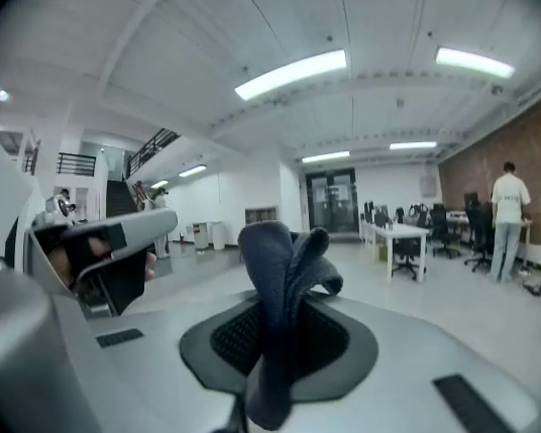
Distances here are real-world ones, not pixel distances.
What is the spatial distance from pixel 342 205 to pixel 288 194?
208.1 centimetres

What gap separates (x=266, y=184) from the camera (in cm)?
355.2

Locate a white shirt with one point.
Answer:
[509, 214]

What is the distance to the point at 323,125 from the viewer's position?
2.75 metres

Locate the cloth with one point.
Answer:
(281, 286)

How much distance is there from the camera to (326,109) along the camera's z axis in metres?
2.22

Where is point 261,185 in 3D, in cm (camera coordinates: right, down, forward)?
(-21.1, -75.8, 361.3)

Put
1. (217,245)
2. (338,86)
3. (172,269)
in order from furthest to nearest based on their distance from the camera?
(217,245), (172,269), (338,86)

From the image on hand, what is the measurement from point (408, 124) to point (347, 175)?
2402 millimetres

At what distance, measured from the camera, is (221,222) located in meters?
3.91

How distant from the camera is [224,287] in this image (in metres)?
2.28

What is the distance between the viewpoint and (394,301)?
1.38 meters

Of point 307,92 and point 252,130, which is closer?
point 307,92

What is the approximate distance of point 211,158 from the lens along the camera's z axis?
422.7 cm

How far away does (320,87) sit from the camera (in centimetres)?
167.6

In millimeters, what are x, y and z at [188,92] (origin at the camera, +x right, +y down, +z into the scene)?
(-1207, -1760, 1667)

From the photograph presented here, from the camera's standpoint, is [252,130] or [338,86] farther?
[252,130]

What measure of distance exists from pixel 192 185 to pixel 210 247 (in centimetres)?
229.3

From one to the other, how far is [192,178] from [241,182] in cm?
220.3
